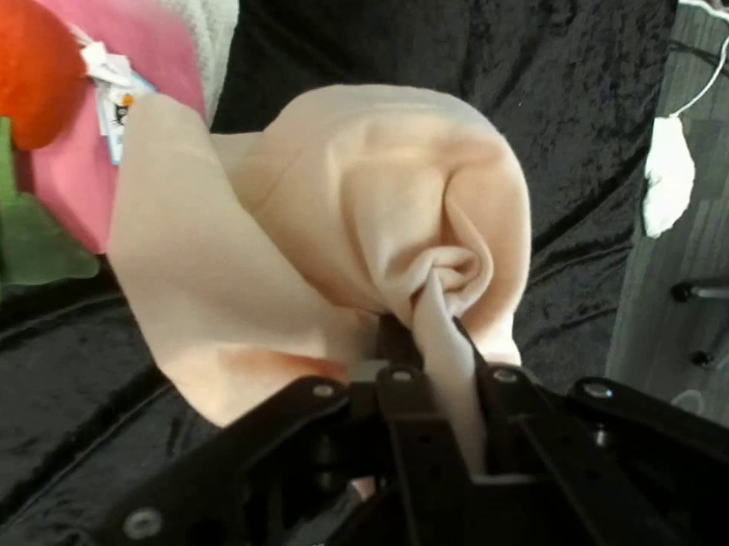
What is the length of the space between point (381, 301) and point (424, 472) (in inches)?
2.77

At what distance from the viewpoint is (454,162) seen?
0.515 feet

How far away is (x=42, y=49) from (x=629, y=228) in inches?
20.85

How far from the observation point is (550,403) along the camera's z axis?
4.93 inches

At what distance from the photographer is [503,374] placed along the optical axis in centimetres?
13.1

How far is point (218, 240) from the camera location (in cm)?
15.0

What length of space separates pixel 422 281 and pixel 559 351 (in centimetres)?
49.3

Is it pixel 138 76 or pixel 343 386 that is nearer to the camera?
pixel 343 386

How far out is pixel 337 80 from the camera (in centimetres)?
40.3

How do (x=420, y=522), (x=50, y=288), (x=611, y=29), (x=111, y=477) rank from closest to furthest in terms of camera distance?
(x=420, y=522) < (x=50, y=288) < (x=111, y=477) < (x=611, y=29)

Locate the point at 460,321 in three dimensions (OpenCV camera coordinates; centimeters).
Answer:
(2.6, 1.4, 15.6)

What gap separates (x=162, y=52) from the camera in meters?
0.30

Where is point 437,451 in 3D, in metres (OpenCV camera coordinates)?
(0.012, 0.030, 0.095)

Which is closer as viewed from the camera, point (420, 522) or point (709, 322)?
point (420, 522)

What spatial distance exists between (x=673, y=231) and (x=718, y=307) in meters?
0.48

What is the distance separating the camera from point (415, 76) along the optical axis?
42.7 cm

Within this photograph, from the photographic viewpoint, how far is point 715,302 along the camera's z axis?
2.20 m

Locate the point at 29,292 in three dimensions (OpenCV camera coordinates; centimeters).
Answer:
(-22.8, 1.3, 36.2)

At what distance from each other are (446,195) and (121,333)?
320 millimetres

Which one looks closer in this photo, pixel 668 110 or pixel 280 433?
pixel 280 433

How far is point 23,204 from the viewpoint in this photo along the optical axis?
296mm

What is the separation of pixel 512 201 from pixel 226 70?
27.6 cm

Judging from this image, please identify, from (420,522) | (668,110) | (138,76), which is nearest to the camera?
(420,522)
